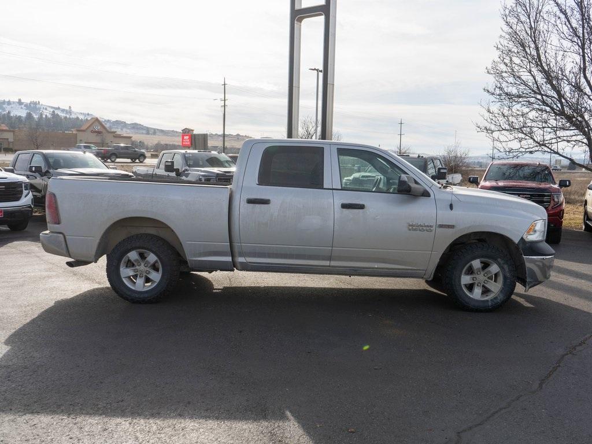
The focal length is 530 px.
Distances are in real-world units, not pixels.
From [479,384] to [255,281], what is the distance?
159 inches

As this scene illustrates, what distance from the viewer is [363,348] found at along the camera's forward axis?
4973 millimetres

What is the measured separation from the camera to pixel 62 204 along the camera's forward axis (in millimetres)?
6367

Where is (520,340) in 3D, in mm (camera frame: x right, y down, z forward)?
(2225, 1174, 5309)

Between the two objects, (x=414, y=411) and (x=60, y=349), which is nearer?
(x=414, y=411)

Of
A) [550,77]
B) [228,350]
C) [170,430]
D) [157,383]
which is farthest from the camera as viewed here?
[550,77]

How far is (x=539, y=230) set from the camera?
20.7ft

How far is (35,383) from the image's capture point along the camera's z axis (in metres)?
4.12

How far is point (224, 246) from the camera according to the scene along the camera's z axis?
20.6ft

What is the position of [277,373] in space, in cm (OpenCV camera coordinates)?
(-15, 124, 438)

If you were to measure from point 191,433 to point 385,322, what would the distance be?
2909 millimetres

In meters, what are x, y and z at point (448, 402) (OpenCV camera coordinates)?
(1.11, 1.31, 3.90)

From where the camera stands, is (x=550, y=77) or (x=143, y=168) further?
(x=143, y=168)

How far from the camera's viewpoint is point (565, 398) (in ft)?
13.1

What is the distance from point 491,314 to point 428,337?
4.26 feet

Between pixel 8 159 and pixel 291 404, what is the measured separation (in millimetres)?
61921

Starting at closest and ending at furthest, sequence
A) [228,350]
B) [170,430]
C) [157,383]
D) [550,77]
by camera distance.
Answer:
1. [170,430]
2. [157,383]
3. [228,350]
4. [550,77]

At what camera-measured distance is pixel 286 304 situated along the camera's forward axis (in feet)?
21.3

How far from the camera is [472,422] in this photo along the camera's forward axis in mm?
3602

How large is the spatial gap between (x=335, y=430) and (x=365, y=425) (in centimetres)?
22

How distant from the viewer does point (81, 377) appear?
423 cm

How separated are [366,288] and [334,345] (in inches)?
96.0

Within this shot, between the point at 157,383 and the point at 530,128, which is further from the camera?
the point at 530,128
